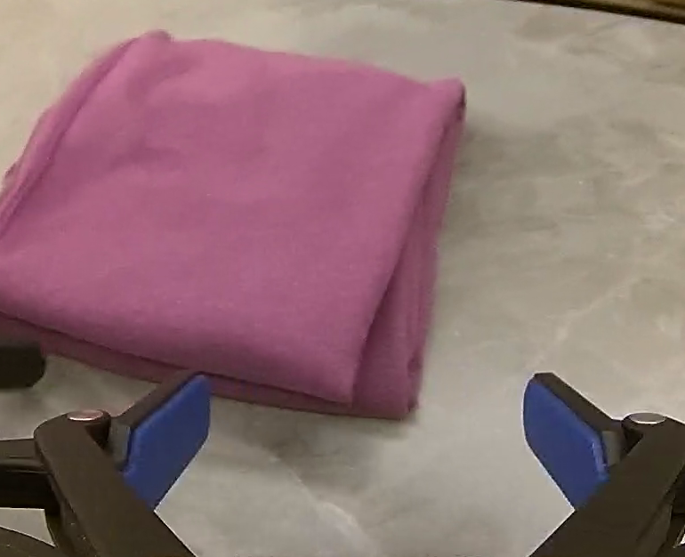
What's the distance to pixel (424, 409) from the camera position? 26.4 cm.
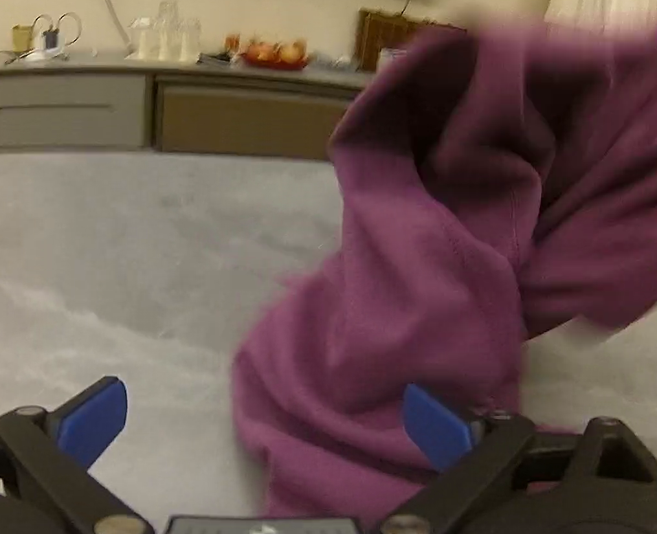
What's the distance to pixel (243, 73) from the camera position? 140.8 cm.
